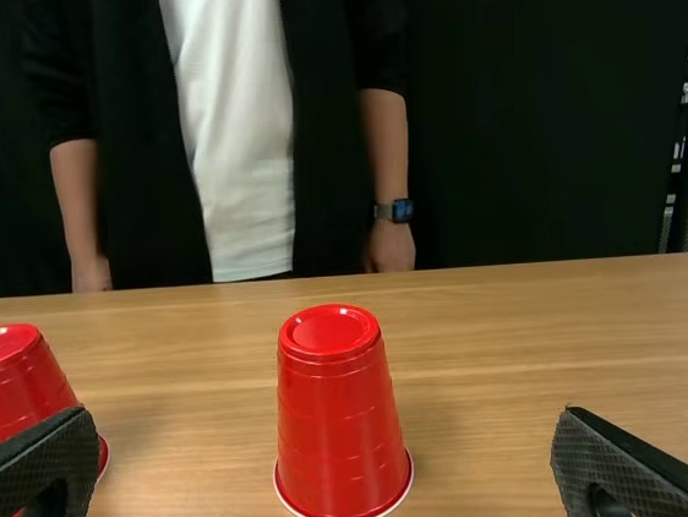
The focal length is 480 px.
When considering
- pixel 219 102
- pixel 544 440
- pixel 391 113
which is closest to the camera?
pixel 544 440

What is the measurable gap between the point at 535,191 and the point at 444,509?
0.669 metres

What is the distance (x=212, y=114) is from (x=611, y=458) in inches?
24.65

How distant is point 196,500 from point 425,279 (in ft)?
1.287

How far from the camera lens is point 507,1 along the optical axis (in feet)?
2.459

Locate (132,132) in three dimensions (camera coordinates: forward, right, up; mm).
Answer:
(629, -286, 170)

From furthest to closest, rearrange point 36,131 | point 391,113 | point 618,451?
point 36,131, point 391,113, point 618,451

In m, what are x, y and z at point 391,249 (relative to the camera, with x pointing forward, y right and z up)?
(0.711, 0.069, 0.014)

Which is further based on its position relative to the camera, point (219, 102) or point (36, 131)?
point (36, 131)

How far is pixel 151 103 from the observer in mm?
616

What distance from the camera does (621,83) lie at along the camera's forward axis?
804mm

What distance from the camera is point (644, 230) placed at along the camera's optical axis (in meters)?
0.908

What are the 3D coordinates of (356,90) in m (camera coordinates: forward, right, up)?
(0.661, 0.017, 0.234)

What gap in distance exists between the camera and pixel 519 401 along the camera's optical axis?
388mm

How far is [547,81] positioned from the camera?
789mm

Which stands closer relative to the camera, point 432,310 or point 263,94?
point 432,310

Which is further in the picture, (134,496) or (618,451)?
(134,496)

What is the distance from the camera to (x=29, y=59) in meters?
0.660

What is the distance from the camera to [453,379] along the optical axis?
1.385ft

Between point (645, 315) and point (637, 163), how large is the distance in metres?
0.467

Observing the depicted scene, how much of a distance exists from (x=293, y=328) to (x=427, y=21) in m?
0.625

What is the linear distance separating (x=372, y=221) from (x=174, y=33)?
36.9 centimetres

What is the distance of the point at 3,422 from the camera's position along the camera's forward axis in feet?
0.942
